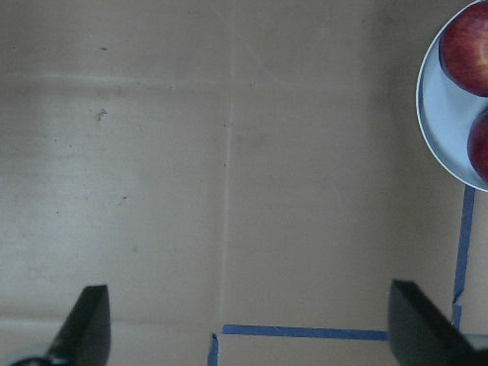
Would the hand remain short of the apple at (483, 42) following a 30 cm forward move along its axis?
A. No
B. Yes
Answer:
A
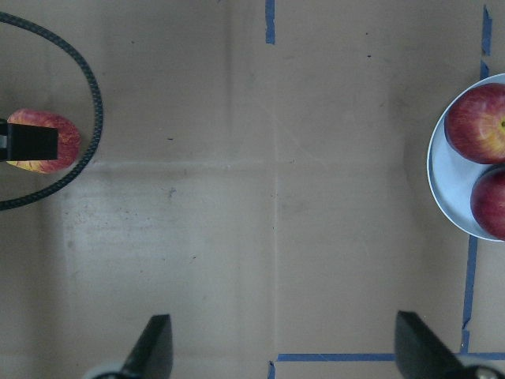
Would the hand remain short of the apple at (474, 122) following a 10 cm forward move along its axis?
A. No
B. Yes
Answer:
B
